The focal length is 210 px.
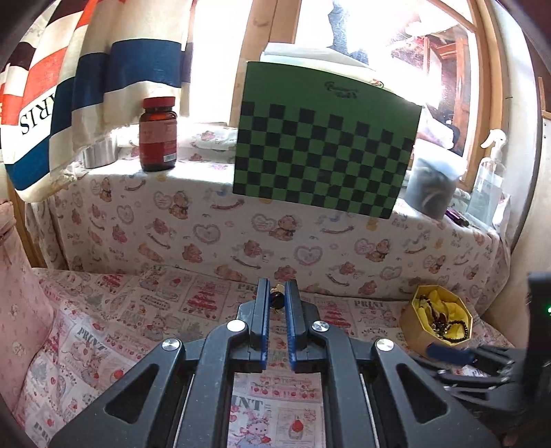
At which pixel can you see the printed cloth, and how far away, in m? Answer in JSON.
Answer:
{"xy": [145, 310], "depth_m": 0.219}

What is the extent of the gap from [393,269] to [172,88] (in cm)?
40.5

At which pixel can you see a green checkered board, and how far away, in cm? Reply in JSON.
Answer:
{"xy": [327, 145], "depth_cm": 17.8}

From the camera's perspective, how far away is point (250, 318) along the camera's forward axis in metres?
0.083

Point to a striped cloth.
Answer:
[86,86]

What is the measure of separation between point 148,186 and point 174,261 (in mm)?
116

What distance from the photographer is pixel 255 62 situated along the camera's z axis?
0.142m

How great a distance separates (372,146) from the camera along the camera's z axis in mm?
174

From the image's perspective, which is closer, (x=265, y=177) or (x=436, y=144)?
(x=265, y=177)

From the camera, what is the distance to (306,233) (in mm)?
255

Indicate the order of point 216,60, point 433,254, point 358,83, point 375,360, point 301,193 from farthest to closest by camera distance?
point 216,60, point 433,254, point 301,193, point 358,83, point 375,360

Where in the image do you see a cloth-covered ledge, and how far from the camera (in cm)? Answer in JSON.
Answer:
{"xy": [241, 227], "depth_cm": 25.5}

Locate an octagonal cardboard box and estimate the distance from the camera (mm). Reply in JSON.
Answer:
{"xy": [412, 326], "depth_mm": 222}

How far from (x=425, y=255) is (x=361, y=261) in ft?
0.369

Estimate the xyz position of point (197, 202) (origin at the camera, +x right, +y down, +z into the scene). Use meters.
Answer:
(-0.092, -0.033, 0.240)

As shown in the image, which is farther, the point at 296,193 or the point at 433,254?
the point at 433,254

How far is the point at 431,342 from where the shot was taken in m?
0.187

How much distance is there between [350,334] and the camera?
23.4cm

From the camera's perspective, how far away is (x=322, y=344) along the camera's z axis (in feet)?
0.231

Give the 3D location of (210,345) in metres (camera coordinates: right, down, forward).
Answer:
(-0.022, 0.041, 0.064)

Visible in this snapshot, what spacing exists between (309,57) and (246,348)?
25.2cm

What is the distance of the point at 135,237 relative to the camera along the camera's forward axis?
10.70 inches

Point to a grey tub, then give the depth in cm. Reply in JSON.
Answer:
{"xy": [430, 190], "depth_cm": 24.3}
